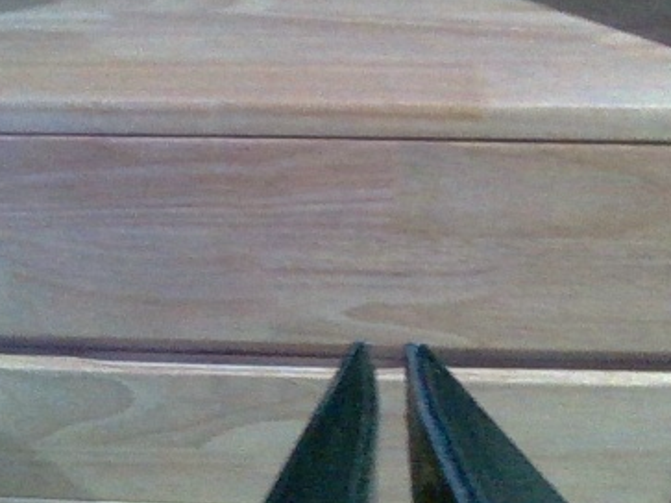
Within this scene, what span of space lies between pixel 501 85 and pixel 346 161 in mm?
79

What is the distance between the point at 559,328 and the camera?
0.396m

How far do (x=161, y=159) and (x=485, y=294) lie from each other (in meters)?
0.177

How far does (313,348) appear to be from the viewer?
420 millimetres

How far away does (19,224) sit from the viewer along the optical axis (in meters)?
0.368

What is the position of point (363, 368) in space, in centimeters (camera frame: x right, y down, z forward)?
(0.3, 1.4, 9.1)

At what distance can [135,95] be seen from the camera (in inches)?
13.06

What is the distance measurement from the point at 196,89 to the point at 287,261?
0.320 feet

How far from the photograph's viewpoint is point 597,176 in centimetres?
33.6

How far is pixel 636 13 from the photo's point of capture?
41.2 centimetres

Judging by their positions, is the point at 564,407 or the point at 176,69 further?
the point at 564,407

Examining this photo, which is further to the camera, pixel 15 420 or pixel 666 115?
pixel 15 420

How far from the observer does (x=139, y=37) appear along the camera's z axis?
0.392 metres

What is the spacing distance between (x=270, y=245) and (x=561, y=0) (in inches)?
9.06

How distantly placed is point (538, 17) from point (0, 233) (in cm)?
31.4

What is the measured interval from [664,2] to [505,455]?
0.425 m

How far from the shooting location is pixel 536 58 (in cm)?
36.0

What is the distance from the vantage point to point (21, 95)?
335 millimetres

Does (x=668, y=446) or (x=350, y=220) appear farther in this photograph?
(x=668, y=446)

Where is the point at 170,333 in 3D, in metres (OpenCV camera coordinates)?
(-0.092, 0.045, 0.412)

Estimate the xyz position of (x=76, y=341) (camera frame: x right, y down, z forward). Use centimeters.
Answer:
(-15.0, 5.2, 42.8)
